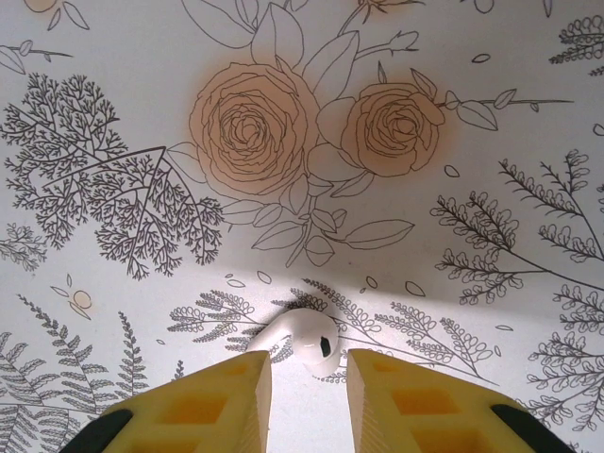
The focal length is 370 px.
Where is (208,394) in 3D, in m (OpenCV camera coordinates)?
(-0.019, 0.033, 0.071)

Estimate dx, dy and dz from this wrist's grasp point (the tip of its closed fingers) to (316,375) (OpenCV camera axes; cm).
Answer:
(0.3, 1.5, 3.3)

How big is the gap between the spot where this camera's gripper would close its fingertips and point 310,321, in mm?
26

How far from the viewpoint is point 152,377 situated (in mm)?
139

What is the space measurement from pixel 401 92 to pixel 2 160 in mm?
137

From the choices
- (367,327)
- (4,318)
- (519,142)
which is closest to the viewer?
(519,142)

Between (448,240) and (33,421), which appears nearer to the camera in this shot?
(448,240)

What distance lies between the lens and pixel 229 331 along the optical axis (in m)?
0.128

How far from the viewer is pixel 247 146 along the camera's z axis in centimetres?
11.2

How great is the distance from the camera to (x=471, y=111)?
3.90 inches

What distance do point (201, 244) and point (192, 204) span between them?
0.014 m

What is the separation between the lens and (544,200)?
10.1cm

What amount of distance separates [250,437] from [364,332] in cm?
6.2

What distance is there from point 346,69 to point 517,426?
0.090 meters

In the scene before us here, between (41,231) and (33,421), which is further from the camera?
(33,421)

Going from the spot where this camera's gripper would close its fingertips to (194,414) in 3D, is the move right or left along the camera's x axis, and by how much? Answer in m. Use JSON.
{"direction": "left", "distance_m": 0.023}

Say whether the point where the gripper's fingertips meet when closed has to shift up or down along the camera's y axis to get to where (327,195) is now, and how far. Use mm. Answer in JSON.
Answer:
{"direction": "up", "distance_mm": 45}

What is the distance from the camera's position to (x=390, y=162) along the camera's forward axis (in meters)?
0.106

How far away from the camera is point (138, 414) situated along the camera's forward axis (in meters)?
0.062

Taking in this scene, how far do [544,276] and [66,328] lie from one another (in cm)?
16.7

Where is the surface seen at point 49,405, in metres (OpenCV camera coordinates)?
(-0.107, 0.075, 0.152)

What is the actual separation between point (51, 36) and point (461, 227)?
0.457 ft

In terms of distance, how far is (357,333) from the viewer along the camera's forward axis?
0.120 m

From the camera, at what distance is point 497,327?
0.112 metres

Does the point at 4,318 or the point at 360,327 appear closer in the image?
the point at 360,327

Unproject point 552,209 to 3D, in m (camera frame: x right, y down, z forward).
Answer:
(0.069, -0.005, 0.101)

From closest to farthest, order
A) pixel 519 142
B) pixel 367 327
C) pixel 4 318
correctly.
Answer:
pixel 519 142 → pixel 367 327 → pixel 4 318
